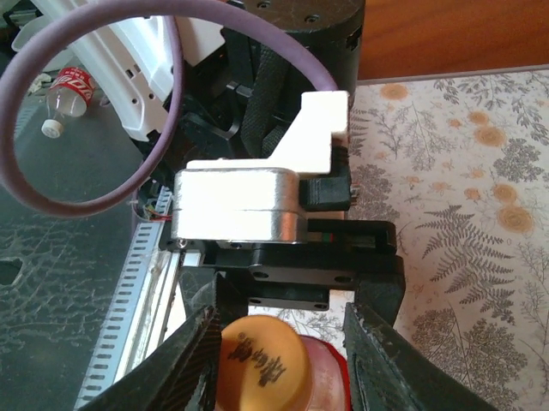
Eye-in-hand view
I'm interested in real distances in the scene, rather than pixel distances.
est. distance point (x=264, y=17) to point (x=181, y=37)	9.0 centimeters
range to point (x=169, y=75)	22.3 centimeters
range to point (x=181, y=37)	21.5 centimeters
